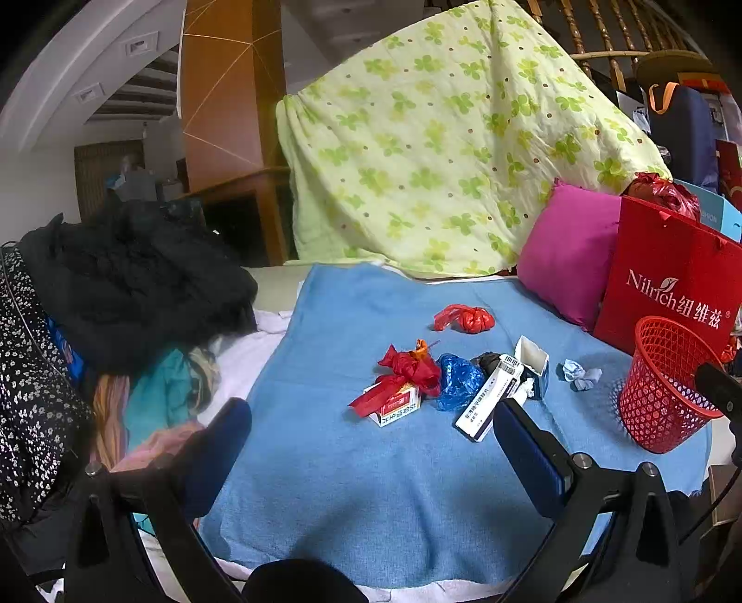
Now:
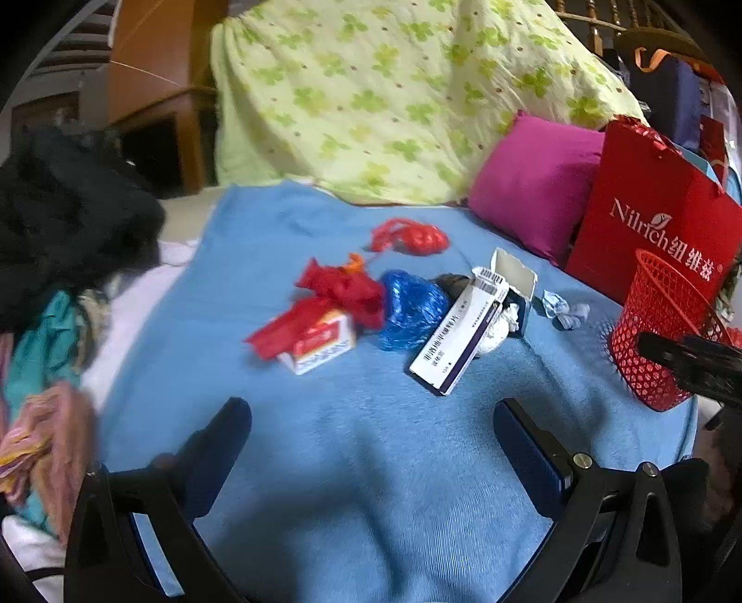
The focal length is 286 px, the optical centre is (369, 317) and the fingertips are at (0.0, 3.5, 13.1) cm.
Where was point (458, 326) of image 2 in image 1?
[488, 396]
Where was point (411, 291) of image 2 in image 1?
[459, 371]
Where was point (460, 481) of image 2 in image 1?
[480, 497]
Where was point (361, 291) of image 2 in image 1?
[425, 372]
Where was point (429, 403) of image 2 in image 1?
[466, 447]
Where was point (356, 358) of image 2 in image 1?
[421, 416]
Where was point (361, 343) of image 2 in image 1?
[425, 405]
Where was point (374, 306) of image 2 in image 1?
[433, 383]
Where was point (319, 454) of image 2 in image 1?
[392, 477]
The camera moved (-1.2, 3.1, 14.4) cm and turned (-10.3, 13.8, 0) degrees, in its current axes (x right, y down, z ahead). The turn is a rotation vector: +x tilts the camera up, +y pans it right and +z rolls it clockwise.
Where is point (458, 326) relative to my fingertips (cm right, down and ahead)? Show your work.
Match in image 1: (488, 396)
Lens distortion: too large to triangulate
Depth ≈ 26.9 cm
Right of the camera ≈ 8.7 cm
Down from the camera ≈ 0.9 cm
From the fingertips = (right, down, depth) − fingertips = (8.7, 0.9, 26.9) − (0.0, 3.5, 13.1) = (8.7, -2.6, 13.8) cm
Between the fingers? no
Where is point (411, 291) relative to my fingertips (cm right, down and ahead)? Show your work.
Match in image 1: (459, 371)
Lens distortion: too large to triangulate
Depth ≈ 29.5 cm
Right of the camera = (x − centre x) × depth / focal length = (411 − 369) × 29.5 / 286 = 4.3 cm
Down from the camera = (y − centre y) × depth / focal length = (291 − 317) × 29.5 / 286 = -2.7 cm
From the fingertips = (right, down, depth) − fingertips = (4.3, -2.7, 29.5) − (0.0, 3.5, 13.1) = (4.3, -6.2, 16.4) cm
Between the fingers? no
